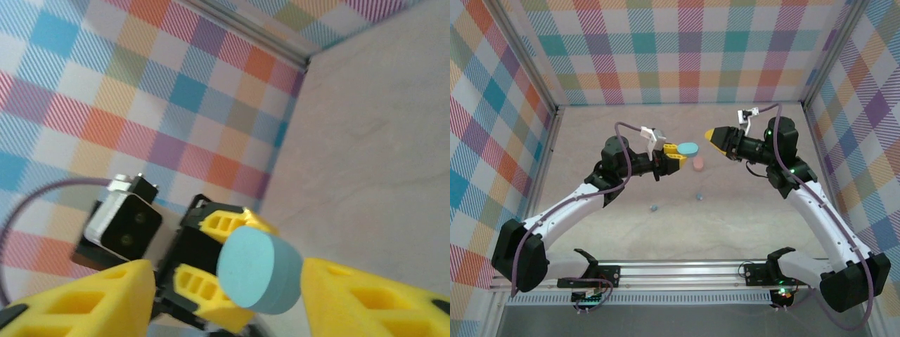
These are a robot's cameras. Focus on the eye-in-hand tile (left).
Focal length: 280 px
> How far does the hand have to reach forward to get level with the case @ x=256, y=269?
1.3 in
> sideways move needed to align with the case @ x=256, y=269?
right 0.6 in
